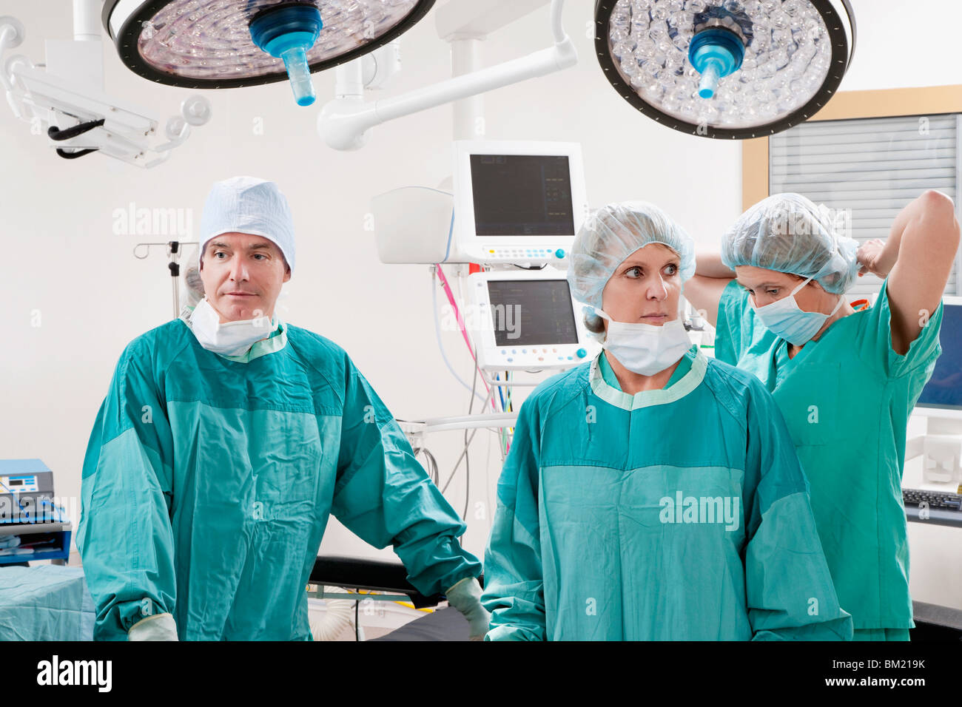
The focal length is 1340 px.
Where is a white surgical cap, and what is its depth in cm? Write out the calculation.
Pixel: (792, 242)
Edge pixels: (733, 225), (857, 261)
Size in the image = sqrt((857 - 733)^2 + (261 - 225)^2) = 129 px
Real size: about 23.4 cm
Depth = focal length * real size / size in the image = 1340 * 23.4 / 129 = 243.1 cm
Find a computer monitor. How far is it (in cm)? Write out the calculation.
Pixel: (525, 322)
Edge pixels: (467, 298), (599, 349)
Size in the image = sqrt((599 - 467)^2 + (349 - 298)^2) = 142 px
Real size: about 37.0 cm
Depth = focal length * real size / size in the image = 1340 * 37.0 / 142 = 349.2 cm
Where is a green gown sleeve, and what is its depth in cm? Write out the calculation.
Pixel: (129, 501)
Edge pixels: (123, 640), (138, 339)
Size in the image = sqrt((138 - 123)^2 + (640 - 339)^2) = 301 px
Real size: about 49.0 cm
Depth = focal length * real size / size in the image = 1340 * 49.0 / 301 = 218.1 cm
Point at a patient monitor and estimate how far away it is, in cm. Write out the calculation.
Pixel: (489, 208)
Edge pixels: (375, 235), (583, 186)
Size in the image = sqrt((583 - 375)^2 + (235 - 186)^2) = 214 px
Real size: about 56.5 cm
Depth = focal length * real size / size in the image = 1340 * 56.5 / 214 = 353.8 cm
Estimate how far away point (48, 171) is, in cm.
469.7
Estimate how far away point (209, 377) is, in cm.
232.2
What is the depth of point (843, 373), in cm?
236.9
